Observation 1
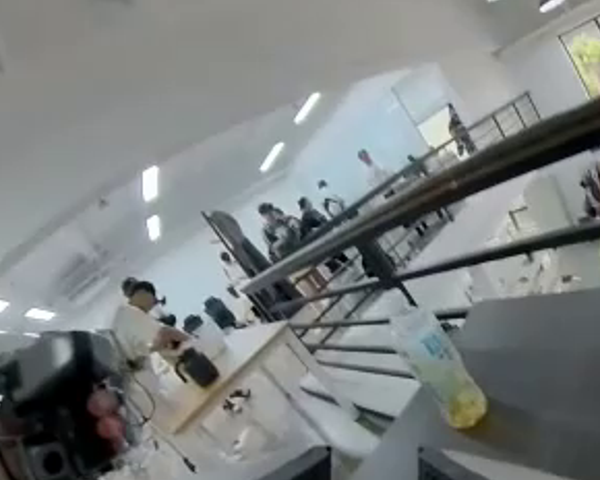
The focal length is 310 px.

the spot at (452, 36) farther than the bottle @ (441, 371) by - 4.29 metres
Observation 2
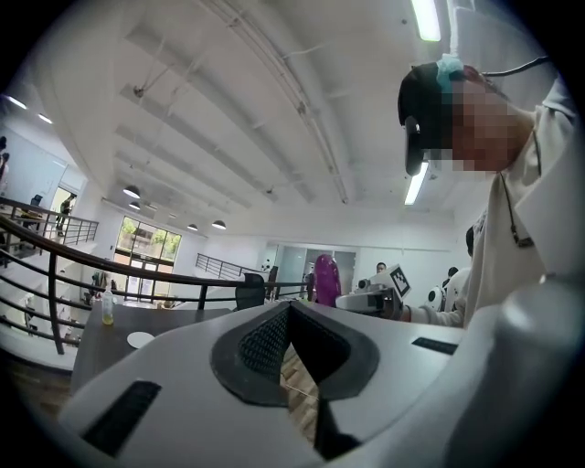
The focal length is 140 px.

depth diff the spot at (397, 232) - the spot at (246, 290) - 1.55 metres
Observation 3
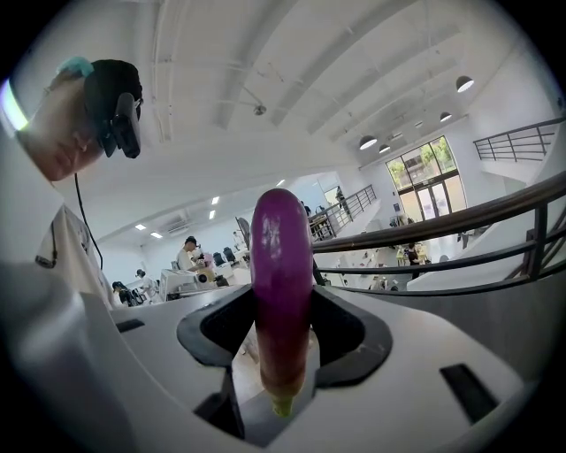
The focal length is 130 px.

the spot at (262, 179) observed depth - 2.83 metres
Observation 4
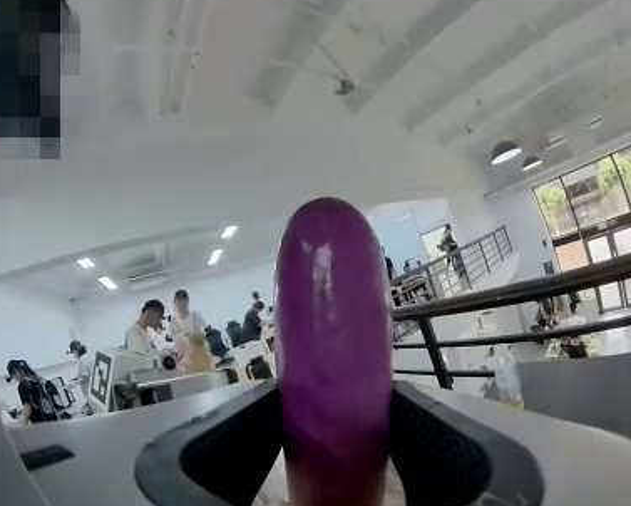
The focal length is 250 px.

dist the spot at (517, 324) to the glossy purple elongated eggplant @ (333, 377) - 9.07 metres
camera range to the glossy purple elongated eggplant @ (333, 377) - 0.08 metres
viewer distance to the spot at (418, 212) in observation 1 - 0.76 metres
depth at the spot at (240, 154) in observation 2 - 3.17 metres
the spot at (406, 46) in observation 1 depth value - 4.02 metres
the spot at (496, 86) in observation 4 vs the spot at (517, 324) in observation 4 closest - the spot at (496, 86) in observation 4
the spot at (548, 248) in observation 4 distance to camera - 5.56 metres
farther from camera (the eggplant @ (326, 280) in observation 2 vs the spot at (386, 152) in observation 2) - the spot at (386, 152) in observation 2
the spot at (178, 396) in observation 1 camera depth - 1.81 metres
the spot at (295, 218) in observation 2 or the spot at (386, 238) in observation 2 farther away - the spot at (295, 218) in observation 2
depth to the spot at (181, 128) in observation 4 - 2.41 metres
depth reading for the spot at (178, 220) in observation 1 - 6.71 metres
